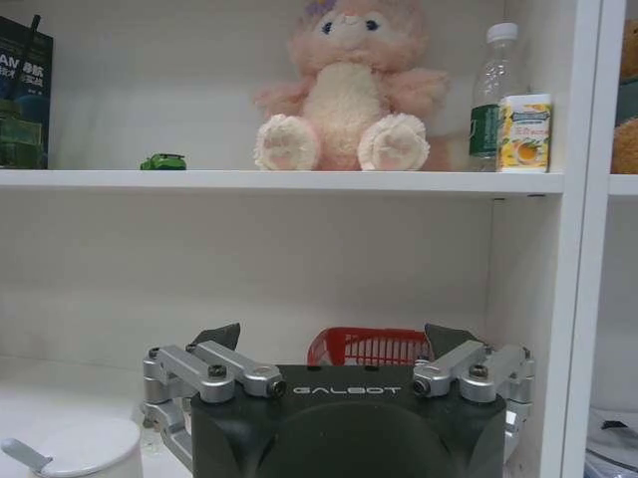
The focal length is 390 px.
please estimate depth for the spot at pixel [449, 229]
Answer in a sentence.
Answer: The spot at pixel [449, 229] lies at roughly 60.5 centimetres from the camera.
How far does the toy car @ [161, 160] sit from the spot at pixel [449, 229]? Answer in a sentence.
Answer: As the crow flies, the spot at pixel [449, 229] to the toy car @ [161, 160] is 42.2 centimetres.
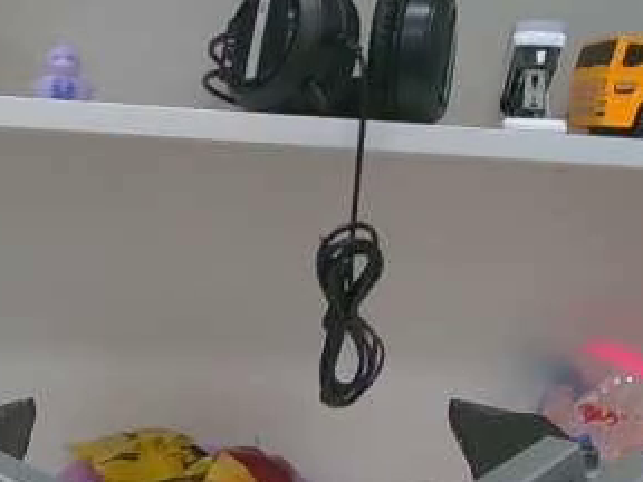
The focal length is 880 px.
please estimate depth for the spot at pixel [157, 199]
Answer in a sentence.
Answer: The spot at pixel [157, 199] lies at roughly 75.9 centimetres from the camera.
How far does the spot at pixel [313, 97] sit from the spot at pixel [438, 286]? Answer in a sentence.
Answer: As the crow flies, the spot at pixel [438, 286] to the spot at pixel [313, 97] is 31.6 centimetres.
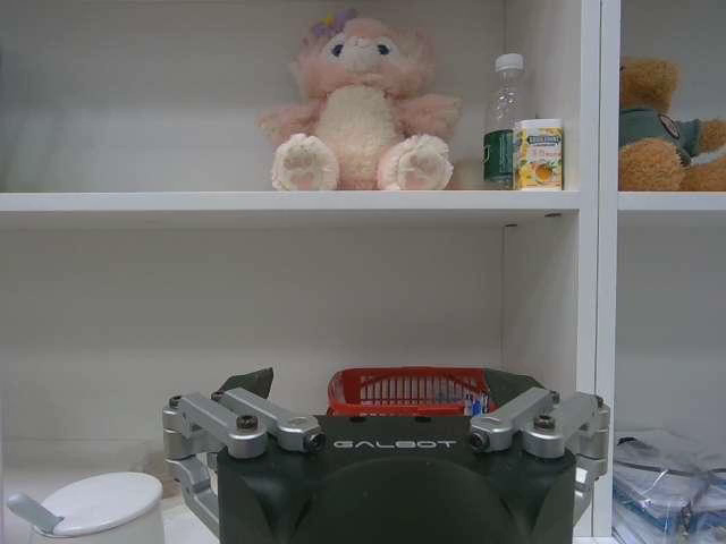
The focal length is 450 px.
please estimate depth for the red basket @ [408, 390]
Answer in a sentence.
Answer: The red basket @ [408, 390] lies at roughly 66.7 centimetres from the camera.
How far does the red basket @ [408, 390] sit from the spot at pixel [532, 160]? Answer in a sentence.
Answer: As the crow flies, the spot at pixel [532, 160] to the red basket @ [408, 390] is 37.4 centimetres.
